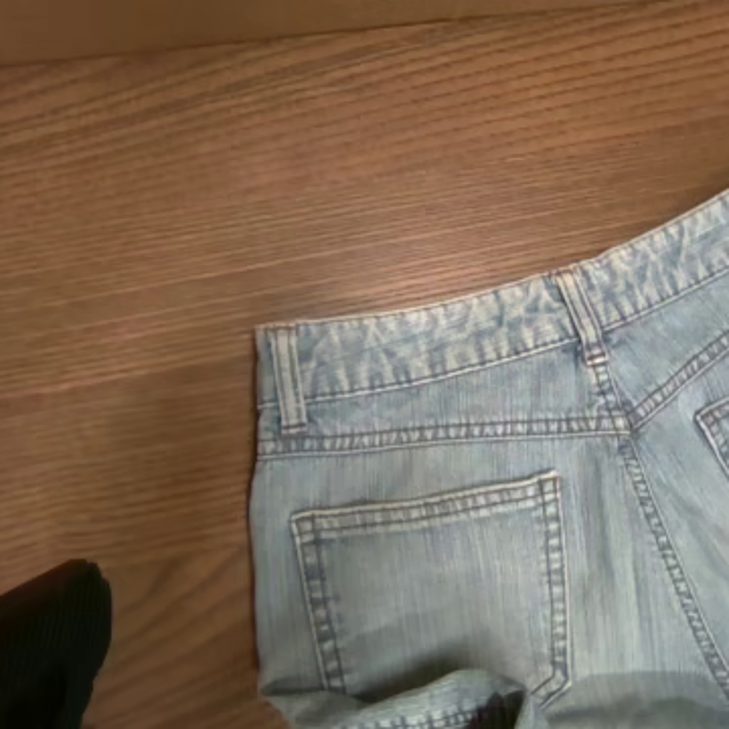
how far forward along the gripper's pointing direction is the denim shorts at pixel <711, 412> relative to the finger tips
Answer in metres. 0.244 m
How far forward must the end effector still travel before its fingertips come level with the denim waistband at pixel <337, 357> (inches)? 9.2 in
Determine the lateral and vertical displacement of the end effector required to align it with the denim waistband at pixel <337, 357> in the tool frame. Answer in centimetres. 4.6 cm left, then 7.2 cm down
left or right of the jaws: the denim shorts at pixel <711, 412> Right
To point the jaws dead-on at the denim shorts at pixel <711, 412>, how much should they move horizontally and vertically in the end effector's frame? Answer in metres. 0.157 m right, then 0.110 m down
